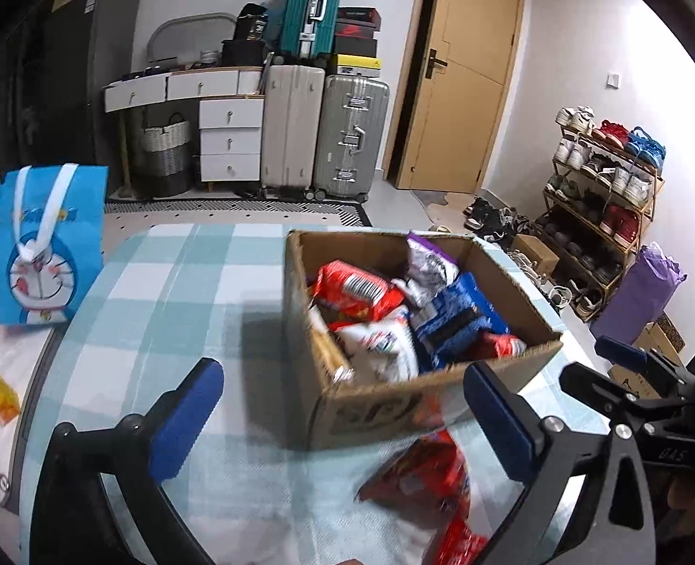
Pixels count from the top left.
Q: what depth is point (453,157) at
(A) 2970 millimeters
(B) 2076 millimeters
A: (B)
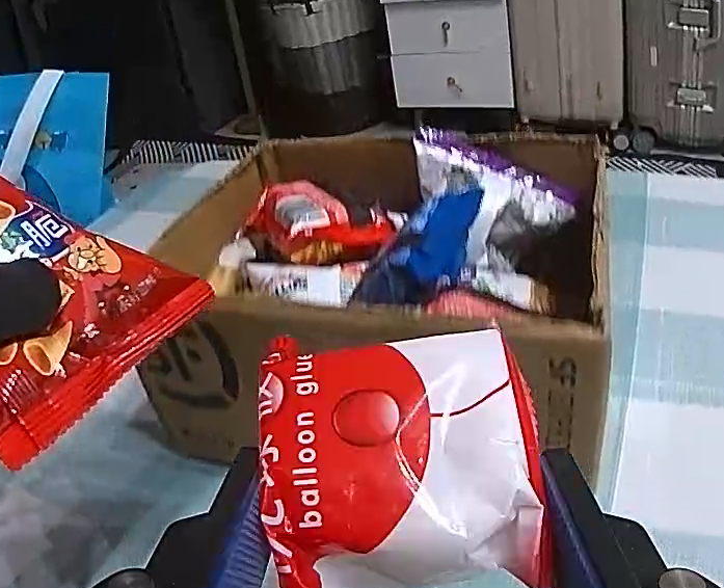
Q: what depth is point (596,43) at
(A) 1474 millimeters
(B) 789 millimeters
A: (A)
